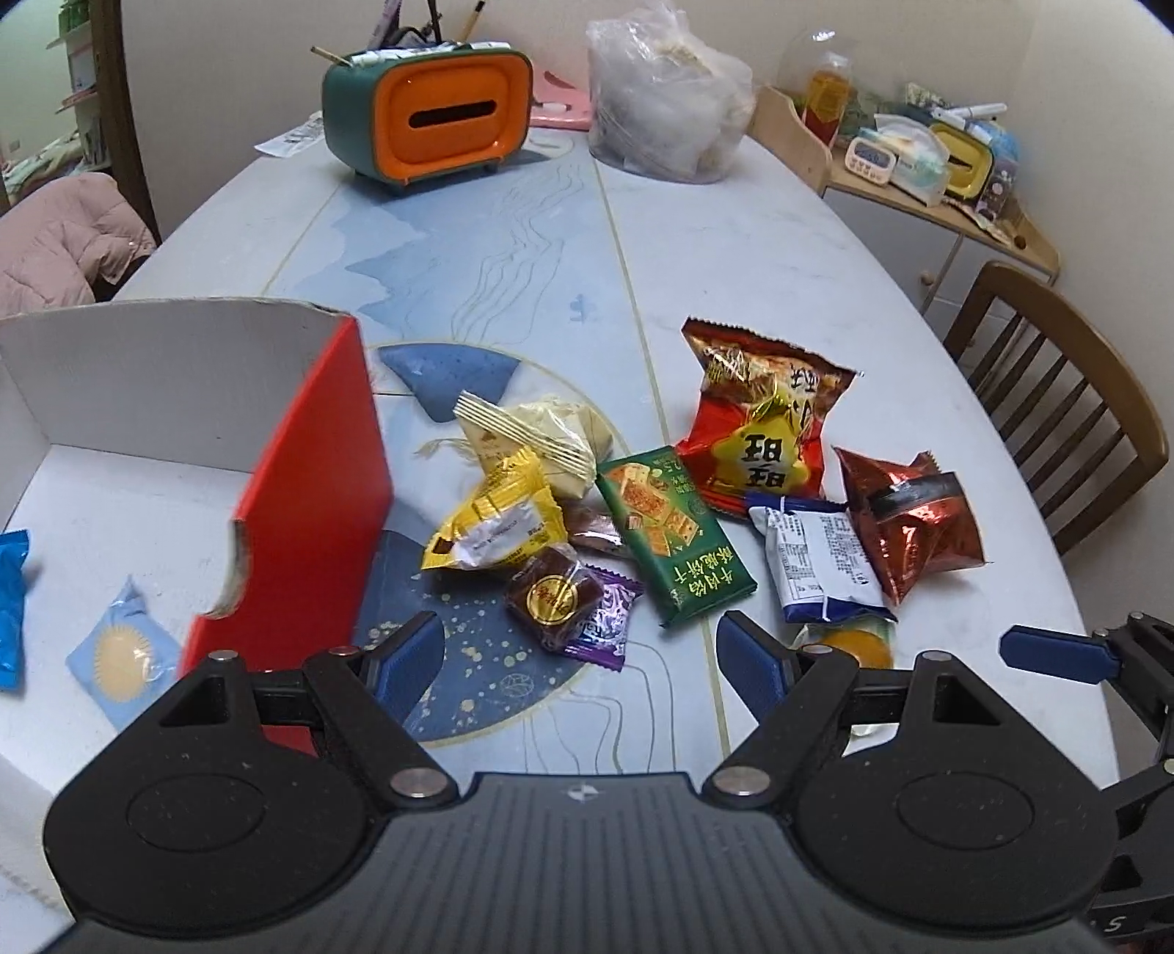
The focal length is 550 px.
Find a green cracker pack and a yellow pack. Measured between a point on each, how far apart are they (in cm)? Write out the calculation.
Green cracker pack: at (676, 536), depth ≈ 23.7 cm
Yellow pack: at (500, 522), depth ≈ 21.7 cm
Offset in the image plane ≈ 7.4 cm
Depth offset = 23.7 - 21.7 = 2.0 cm
Straight-line distance = √(offset in the image plane² + depth offset²) = √(7.4² + 2.0²) = 7.7 cm
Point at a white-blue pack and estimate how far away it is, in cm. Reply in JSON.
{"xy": [815, 558], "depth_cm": 24.0}
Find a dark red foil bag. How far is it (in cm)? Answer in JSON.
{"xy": [910, 522], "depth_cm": 23.2}
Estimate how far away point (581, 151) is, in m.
0.60
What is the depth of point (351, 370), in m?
0.18
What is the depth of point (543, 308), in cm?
36.7
